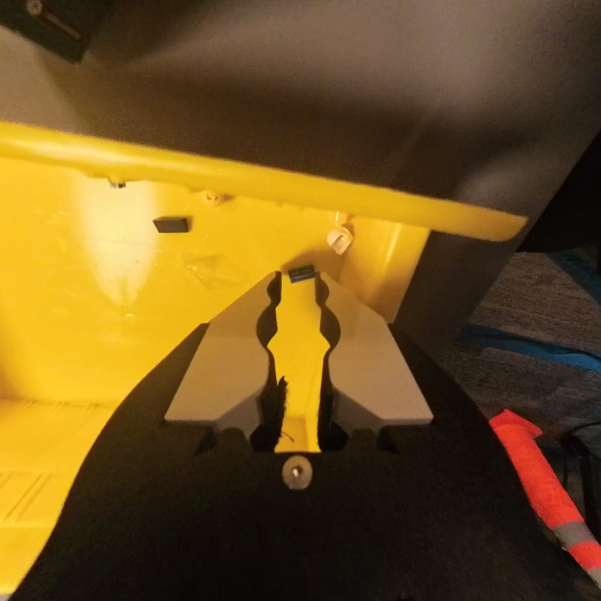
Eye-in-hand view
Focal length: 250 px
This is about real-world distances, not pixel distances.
Operator: Length of the straight line joining the point at (456,398) and the point at (423,6)?
Robot: 152 millimeters.
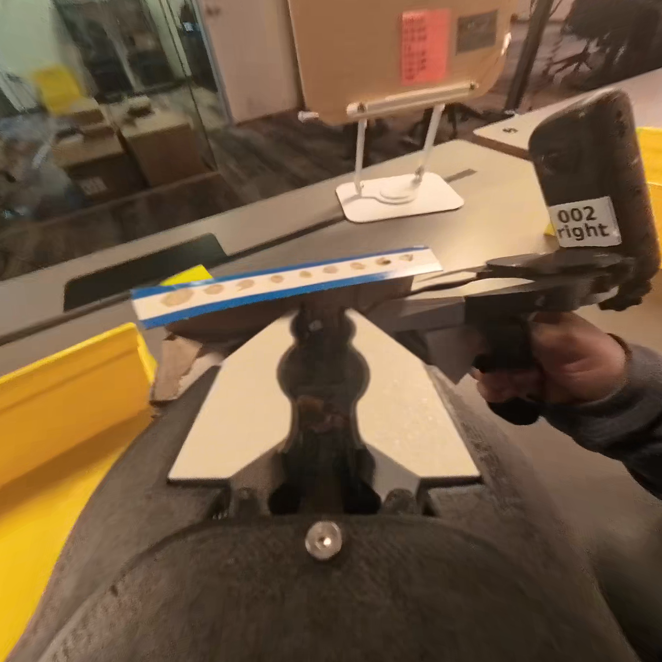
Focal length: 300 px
Operator: Length of the straight line joining the point at (234,326) and the point at (569,338)?
Robot: 178 millimeters.
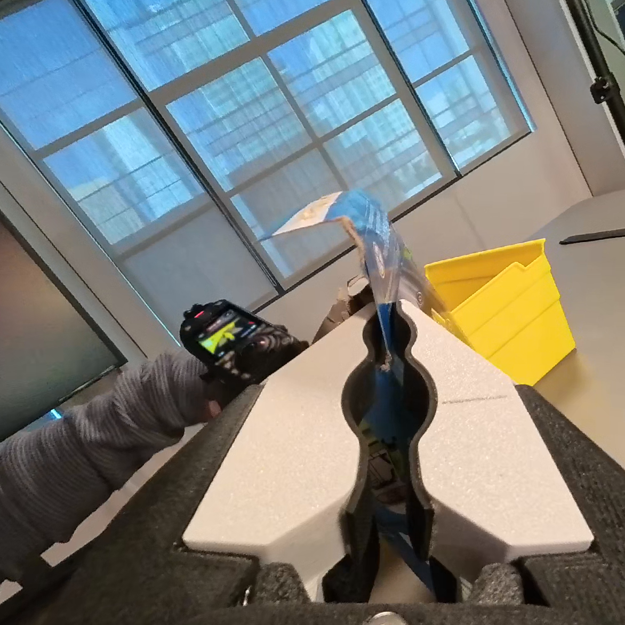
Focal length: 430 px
Operator: Length of the straight line joining the point at (265,112) and the point at (214,173)?
Robot: 521 millimeters.
